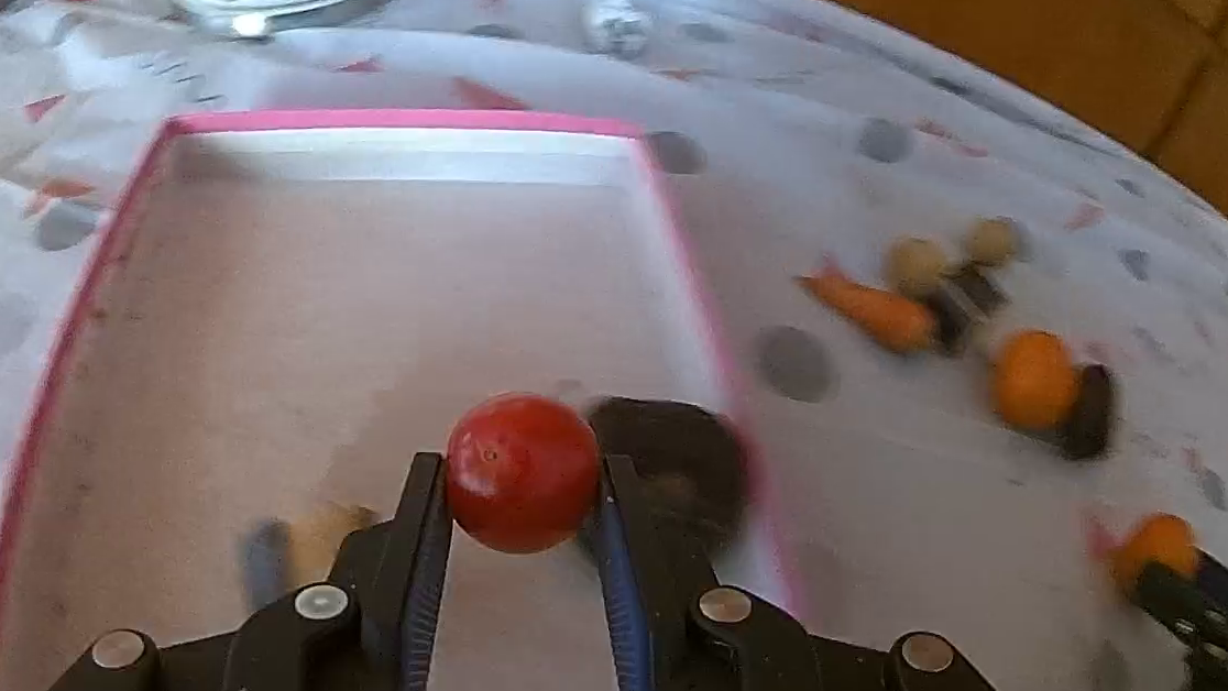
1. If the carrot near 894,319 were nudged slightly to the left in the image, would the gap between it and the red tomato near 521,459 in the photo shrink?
Yes
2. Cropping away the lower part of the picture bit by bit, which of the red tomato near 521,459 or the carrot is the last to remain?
The carrot
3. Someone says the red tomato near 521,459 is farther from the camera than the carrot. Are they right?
No
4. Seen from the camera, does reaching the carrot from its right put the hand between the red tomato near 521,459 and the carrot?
No
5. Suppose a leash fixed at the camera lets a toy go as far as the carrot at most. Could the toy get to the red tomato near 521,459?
Yes
